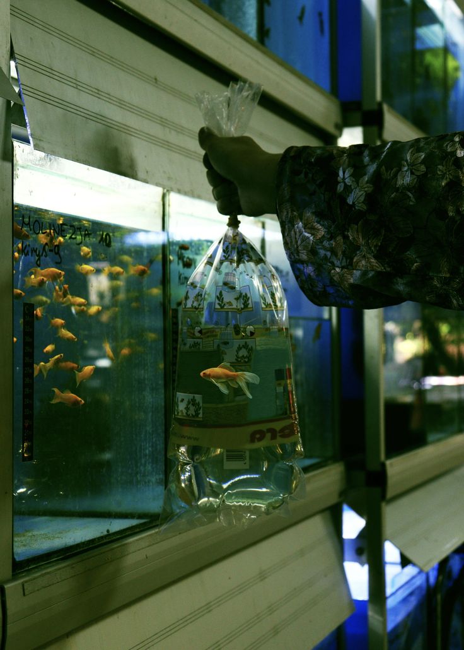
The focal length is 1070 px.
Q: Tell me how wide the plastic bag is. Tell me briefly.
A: 11.7 cm or so.
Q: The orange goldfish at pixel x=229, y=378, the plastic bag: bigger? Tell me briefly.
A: The plastic bag is physically larger.
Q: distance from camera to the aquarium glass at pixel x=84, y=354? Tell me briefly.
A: I'd estimate 114.1 cm.
